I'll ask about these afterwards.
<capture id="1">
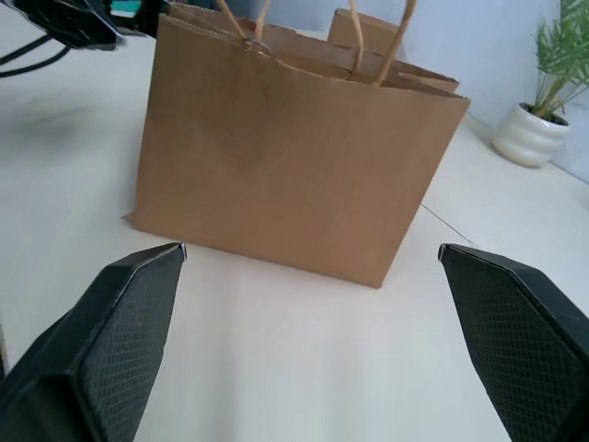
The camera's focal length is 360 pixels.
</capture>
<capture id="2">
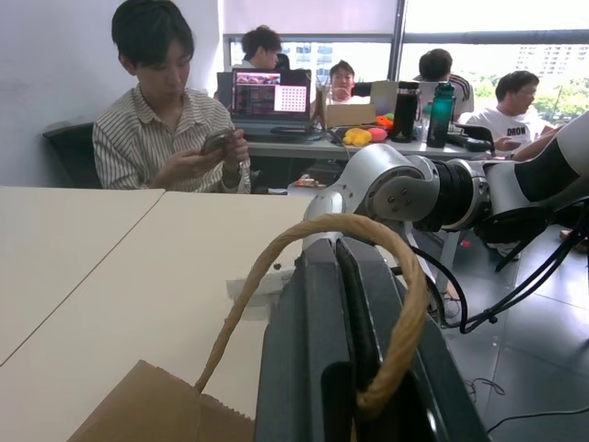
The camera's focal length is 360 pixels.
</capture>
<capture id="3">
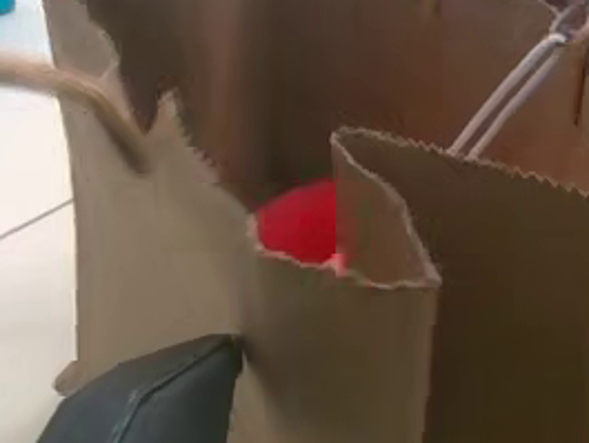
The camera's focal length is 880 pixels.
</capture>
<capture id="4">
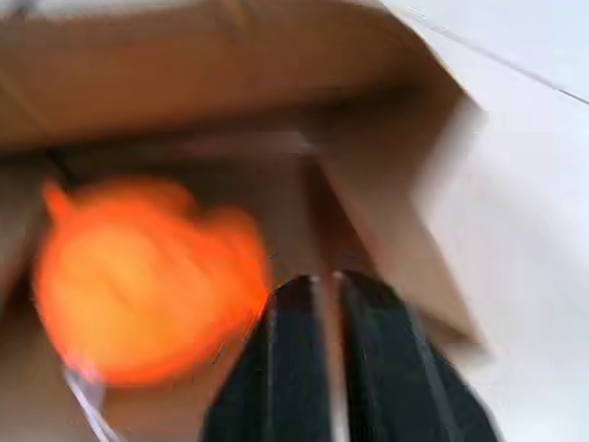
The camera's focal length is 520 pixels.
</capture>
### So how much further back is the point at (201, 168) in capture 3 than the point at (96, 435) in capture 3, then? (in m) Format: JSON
{"result_m": 0.041}

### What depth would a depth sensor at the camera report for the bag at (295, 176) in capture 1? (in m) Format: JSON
{"result_m": 0.245}

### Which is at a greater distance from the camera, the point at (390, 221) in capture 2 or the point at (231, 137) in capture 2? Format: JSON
{"result": "point at (231, 137) in capture 2"}

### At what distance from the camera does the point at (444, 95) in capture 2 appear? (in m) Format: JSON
{"result_m": 1.054}

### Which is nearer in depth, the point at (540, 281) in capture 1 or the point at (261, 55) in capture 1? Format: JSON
{"result": "point at (540, 281) in capture 1"}

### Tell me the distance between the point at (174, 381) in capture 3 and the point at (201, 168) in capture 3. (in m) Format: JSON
{"result_m": 0.037}

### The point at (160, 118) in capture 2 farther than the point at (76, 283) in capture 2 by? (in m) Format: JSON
{"result_m": 0.462}

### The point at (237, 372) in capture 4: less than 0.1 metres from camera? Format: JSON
{"result": true}

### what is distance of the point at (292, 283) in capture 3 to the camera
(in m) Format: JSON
{"result_m": 0.091}

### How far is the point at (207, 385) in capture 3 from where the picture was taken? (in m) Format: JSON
{"result_m": 0.091}

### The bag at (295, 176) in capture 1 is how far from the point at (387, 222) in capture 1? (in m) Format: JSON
{"result_m": 0.074}

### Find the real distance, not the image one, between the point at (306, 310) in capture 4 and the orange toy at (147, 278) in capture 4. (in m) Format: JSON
{"result_m": 0.109}

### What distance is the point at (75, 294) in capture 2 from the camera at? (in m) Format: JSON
{"result_m": 0.437}

